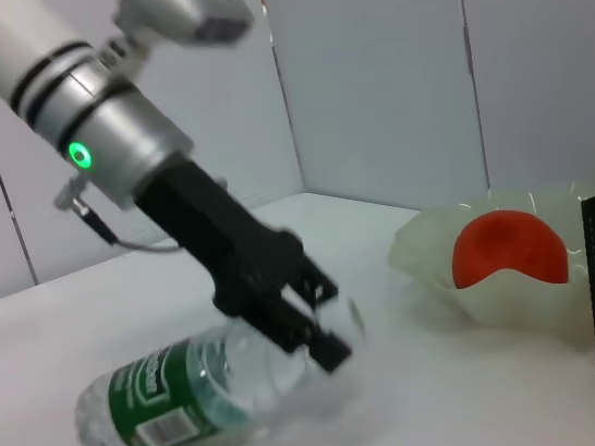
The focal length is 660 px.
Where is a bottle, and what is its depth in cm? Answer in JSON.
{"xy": [215, 383], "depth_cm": 36.9}
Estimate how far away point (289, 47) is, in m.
0.942
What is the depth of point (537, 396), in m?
0.396
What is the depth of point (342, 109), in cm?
87.8
